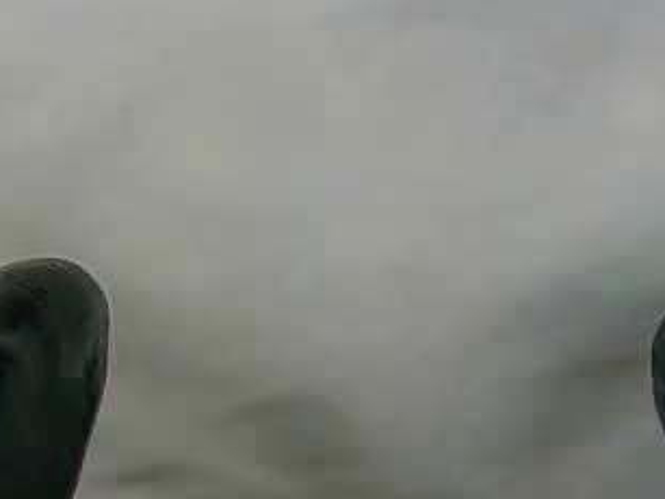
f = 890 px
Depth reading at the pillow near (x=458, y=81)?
Maybe 14.5 cm.
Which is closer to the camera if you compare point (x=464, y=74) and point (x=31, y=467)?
Point (x=31, y=467) is in front.
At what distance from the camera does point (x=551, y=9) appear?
Looks like 14.2 cm.
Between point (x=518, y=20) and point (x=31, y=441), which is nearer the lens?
point (x=31, y=441)
